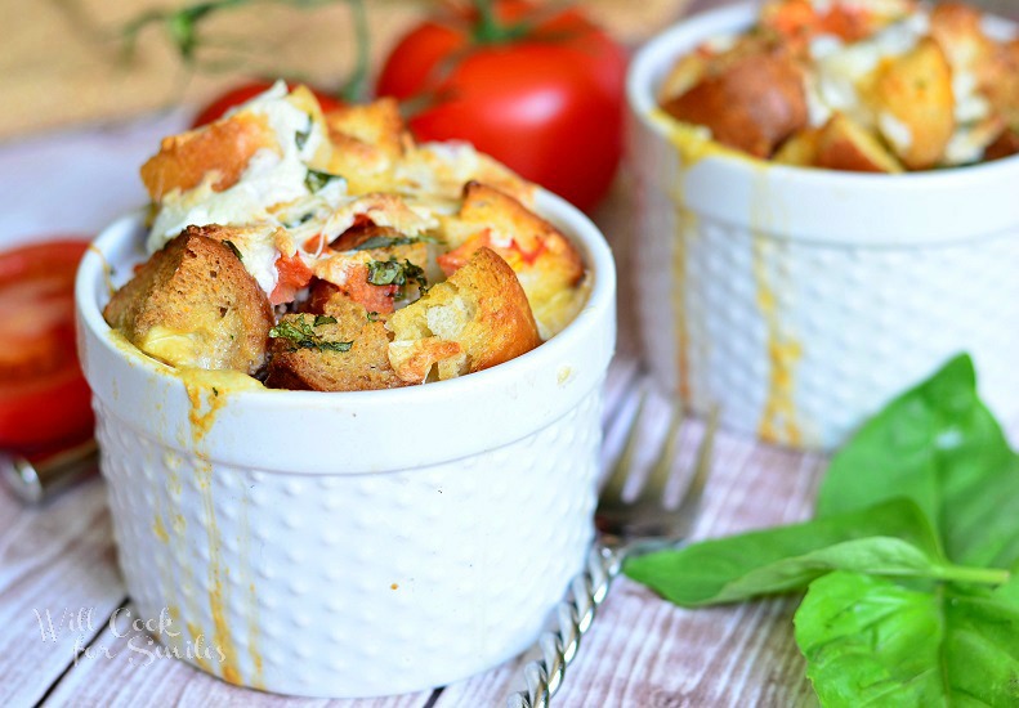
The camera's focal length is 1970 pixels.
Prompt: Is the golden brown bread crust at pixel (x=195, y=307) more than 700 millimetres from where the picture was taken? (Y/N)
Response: N

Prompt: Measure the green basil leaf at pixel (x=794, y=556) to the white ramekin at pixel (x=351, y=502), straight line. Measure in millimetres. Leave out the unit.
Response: 95

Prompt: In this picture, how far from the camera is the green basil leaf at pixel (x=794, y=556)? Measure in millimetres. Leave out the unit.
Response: 393

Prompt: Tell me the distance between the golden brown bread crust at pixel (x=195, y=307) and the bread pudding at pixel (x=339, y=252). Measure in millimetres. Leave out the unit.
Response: 29

